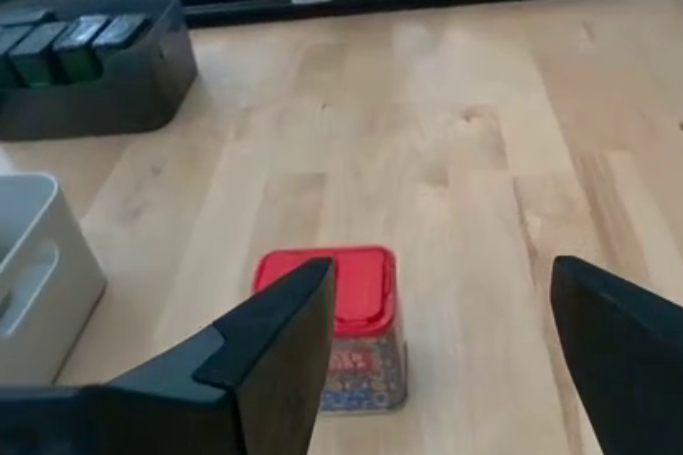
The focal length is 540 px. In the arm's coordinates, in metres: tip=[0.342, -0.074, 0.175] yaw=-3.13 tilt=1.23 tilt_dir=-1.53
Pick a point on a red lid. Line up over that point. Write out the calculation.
Red lid: pixel (365, 290)
Spot straight below the gripper: below the image
Gap right in the image ≈ -0.029 m
Gap up in the image ≈ 0.081 m
Image right, in the arm's axes = (cos(yaw), sin(yaw)) = (cos(-3.13), sin(-3.13)) = (-1.000, -0.012)
Image up, in the arm's axes = (-sin(yaw), cos(yaw)) = (0.012, -1.000)
Move = gap right × image right + gap up × image up = -0.029 × (-1.000, -0.012) + 0.081 × (0.012, -1.000) = (0.030, -0.081) m
Target = tip + move = (0.342, -0.074) + (0.030, -0.081) = (0.372, -0.155) m
Length of the move = √(0.030² + (-0.081)²) = 0.086 m
Lined up already (within 0.02 m)? 0.086 ≥ 0.02, so no
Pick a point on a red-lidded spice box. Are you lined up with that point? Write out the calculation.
Red-lidded spice box: pixel (365, 388)
Spot straight below the gripper: below the image
Gap right in the image ≈ -0.034 m
Gap up in the image ≈ 0.068 m
Image right, in the arm's axes = (cos(yaw), sin(yaw)) = (cos(-3.13), sin(-3.13)) = (-1.000, -0.012)
Image up, in the arm's axes = (-sin(yaw), cos(yaw)) = (0.012, -1.000)
Move = gap right × image right + gap up × image up = -0.034 × (-1.000, -0.012) + 0.068 × (0.012, -1.000) = (0.035, -0.068) m
Target = tip + move = (0.342, -0.074) + (0.035, -0.068) = (0.377, -0.142) m
Length of the move = √(0.035² + (-0.068)²) = 0.076 m
Lined up (within 0.02 m)? 0.076 ≥ 0.02, so no
